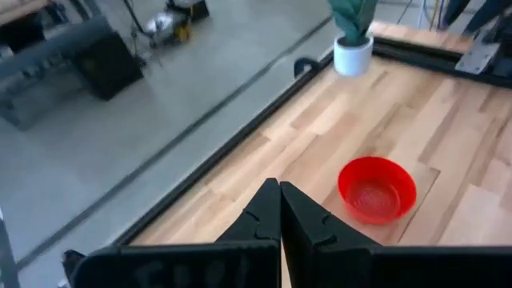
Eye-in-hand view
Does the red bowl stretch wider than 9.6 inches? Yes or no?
No.
